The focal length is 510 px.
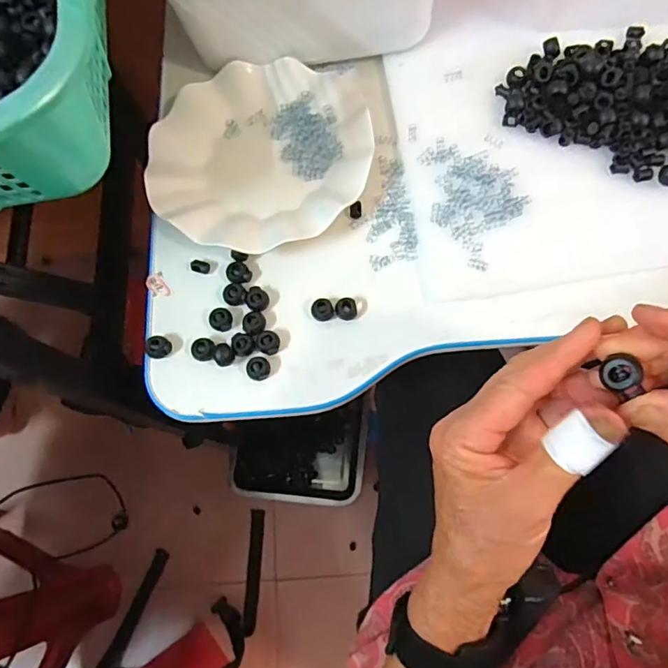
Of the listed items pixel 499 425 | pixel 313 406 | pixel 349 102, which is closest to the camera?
pixel 499 425

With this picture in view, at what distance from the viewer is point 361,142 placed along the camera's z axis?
0.430 meters

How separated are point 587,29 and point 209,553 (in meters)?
0.980

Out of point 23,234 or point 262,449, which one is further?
point 262,449

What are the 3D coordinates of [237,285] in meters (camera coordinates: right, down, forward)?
(-0.075, -0.038, 0.412)

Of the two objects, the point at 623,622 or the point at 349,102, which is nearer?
the point at 623,622

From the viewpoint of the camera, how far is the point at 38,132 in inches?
11.36

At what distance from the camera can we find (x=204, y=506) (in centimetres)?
98.9

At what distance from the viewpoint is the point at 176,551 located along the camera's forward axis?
38.76 inches

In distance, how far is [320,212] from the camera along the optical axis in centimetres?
41.4

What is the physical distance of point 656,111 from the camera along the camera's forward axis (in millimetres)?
407

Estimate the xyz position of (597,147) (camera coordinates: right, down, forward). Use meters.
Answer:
(0.221, -0.156, 0.423)

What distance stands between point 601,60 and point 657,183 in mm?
114

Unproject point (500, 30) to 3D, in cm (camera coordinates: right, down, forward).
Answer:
(15.0, -27.2, 46.1)

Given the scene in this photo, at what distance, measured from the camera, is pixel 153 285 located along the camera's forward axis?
426 mm

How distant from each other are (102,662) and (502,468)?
97.7 centimetres

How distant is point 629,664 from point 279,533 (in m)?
0.762

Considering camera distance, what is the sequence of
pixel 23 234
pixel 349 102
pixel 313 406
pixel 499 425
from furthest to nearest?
pixel 23 234 > pixel 349 102 > pixel 313 406 > pixel 499 425

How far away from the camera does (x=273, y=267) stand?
425 millimetres

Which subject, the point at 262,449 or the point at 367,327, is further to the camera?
the point at 262,449

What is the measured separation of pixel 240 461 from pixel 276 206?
25.67 inches

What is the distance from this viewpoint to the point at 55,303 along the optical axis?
1.761 ft

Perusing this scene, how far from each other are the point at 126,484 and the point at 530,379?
3.033ft
